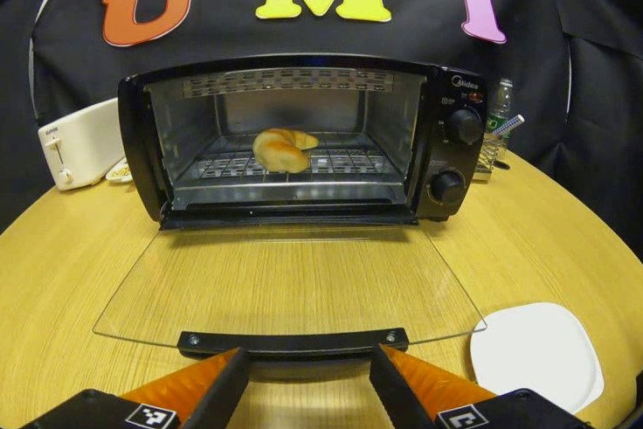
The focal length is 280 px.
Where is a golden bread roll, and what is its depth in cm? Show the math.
Position in the image: (278, 143)
Edge pixels: (252, 149), (303, 151)
Apparent span = √((303 − 252)² + (151 − 149)²) = 51 px
True span ≈ 5.2 cm
Depth = focal length × true span / apparent span = 280 × 5.2 / 51 = 28.5 cm
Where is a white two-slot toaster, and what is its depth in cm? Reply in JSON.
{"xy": [92, 137], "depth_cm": 34.5}
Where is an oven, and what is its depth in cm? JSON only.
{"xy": [386, 115], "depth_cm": 30.3}
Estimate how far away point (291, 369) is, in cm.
13.9
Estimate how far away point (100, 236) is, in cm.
27.0
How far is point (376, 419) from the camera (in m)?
0.129
